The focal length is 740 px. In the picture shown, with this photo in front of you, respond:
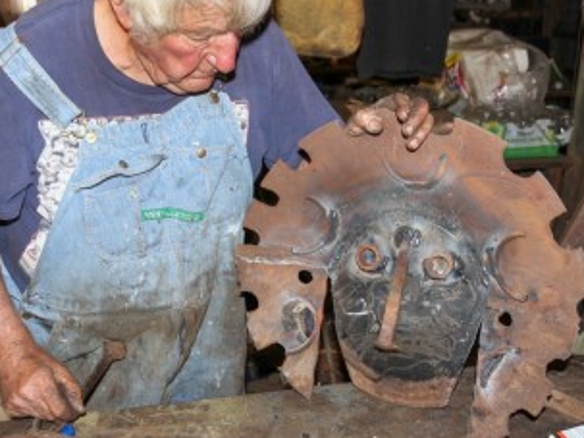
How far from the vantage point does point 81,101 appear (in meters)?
1.70

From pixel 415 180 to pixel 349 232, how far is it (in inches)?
6.9

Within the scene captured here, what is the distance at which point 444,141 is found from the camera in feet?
4.90

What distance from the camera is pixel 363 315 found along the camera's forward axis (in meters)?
1.56

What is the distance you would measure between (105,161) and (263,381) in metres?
1.38

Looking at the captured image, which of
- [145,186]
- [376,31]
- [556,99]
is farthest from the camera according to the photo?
[556,99]

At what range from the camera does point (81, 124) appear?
1695 mm

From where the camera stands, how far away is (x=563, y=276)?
1465 millimetres

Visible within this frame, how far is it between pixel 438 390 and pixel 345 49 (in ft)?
8.35

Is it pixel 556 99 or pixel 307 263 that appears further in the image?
pixel 556 99

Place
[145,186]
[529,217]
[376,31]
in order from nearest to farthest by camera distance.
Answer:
[529,217] → [145,186] → [376,31]

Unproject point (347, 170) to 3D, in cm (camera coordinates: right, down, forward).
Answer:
(12, -10, 155)

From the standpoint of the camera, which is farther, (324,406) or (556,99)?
(556,99)

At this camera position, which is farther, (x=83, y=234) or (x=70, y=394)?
(x=83, y=234)

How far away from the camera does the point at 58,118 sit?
5.47ft

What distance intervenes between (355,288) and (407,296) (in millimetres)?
109

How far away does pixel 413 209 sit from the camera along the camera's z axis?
1.53 metres

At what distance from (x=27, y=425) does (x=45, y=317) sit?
0.37 m

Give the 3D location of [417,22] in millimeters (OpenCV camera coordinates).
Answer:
(731, -1144, 4309)

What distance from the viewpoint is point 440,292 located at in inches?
60.2

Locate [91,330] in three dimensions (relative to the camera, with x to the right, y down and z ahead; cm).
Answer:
(-49, 28, 186)

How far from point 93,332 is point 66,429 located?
1.26ft

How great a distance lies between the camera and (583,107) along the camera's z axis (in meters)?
3.84
